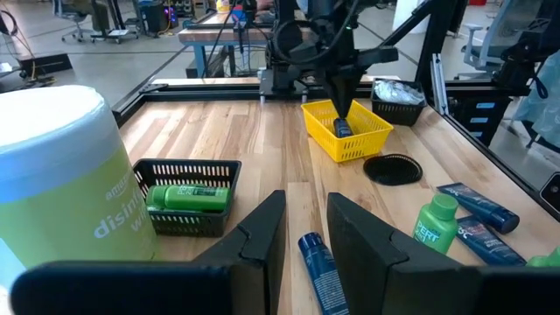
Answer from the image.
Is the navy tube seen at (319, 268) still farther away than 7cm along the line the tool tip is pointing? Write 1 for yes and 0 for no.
1
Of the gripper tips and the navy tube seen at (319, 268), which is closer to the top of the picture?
the gripper tips
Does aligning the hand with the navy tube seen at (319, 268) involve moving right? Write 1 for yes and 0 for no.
1
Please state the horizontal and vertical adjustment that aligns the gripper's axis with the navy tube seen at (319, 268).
right by 3.0cm, down by 15.6cm
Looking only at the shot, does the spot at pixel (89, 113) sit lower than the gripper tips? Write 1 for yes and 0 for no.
0
